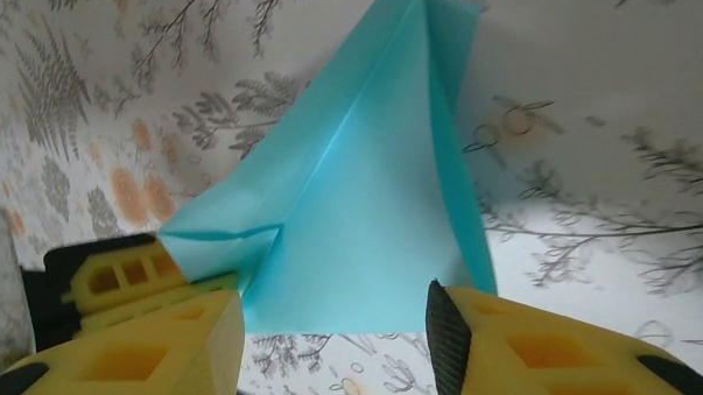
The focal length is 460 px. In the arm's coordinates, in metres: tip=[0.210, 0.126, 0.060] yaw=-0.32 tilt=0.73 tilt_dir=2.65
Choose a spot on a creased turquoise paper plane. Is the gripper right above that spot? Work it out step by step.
Creased turquoise paper plane: at (349, 210)
Spot straight below the gripper: (449, 219)
Gap right in the image ≈ -0.033 m
Gap up in the image ≈ -0.008 m
Image right, in the arm's axes = (cos(yaw), sin(yaw)) = (cos(-0.32), sin(-0.32)) = (0.949, -0.315)
Image up, in the arm's axes = (-sin(yaw), cos(yaw)) = (0.315, 0.949)
Move = gap right * image right + gap up * image up = -0.033 * (0.949, -0.315) + (-0.008) * (0.315, 0.949) = (-0.034, 0.003) m
Goal = tip + move = (0.210, 0.126) + (-0.034, 0.003) = (0.176, 0.129) m
Distance to move = sqrt((-0.034)^2 + 0.003^2) = 0.034 m
Lined up (within 0.02 m)? 0.034 >= 0.02, so no
